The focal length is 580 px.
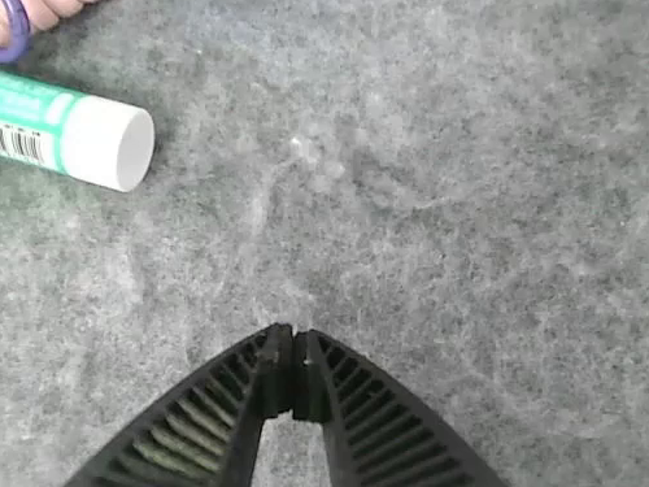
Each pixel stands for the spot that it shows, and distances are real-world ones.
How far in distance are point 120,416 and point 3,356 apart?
32 millimetres

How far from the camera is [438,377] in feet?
0.437

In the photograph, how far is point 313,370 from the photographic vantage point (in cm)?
11.4

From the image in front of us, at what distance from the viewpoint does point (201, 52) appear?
149 millimetres

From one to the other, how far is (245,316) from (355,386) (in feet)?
0.122

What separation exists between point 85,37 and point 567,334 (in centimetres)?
13.9

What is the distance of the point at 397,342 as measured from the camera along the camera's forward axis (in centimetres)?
13.5

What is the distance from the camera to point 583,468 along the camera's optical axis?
129 mm

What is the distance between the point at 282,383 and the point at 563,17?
0.111 m

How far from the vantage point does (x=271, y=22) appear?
149mm

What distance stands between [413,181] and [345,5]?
0.158 feet

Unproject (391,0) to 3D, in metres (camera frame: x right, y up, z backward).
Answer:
(0.017, 0.061, -0.148)

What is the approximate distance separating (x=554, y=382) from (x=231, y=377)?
0.241 feet

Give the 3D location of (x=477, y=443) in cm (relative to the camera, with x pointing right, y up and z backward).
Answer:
(3.4, -4.5, -13.1)

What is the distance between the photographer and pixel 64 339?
14.1 cm

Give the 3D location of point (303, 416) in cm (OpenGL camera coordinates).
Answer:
(-0.4, -3.5, -11.9)

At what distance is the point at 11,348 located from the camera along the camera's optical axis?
0.142 m

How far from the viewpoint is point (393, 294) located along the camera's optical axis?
13.7 cm
